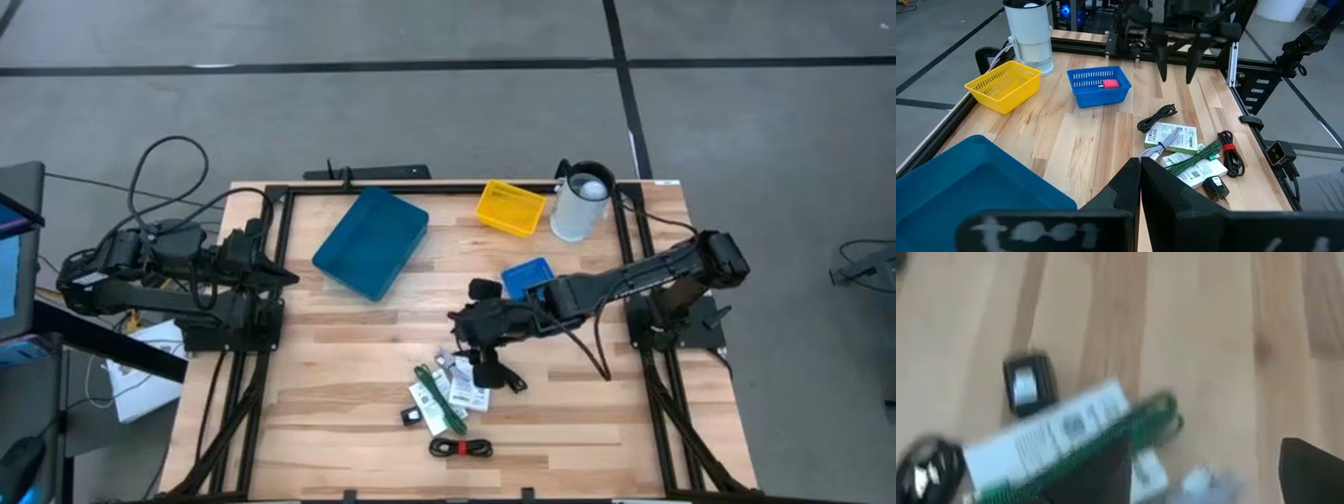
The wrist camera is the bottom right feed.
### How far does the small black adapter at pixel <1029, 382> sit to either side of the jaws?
left: 10.4 cm

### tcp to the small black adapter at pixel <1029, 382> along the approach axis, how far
17.4 cm

